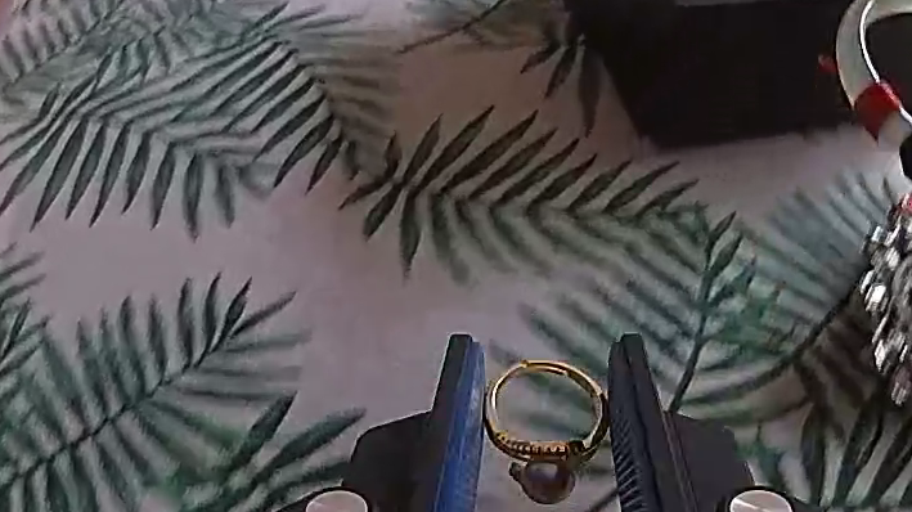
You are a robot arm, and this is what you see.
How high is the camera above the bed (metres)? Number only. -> 0.164
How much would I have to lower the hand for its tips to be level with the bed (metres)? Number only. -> 0.054
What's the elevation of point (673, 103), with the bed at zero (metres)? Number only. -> 0.021
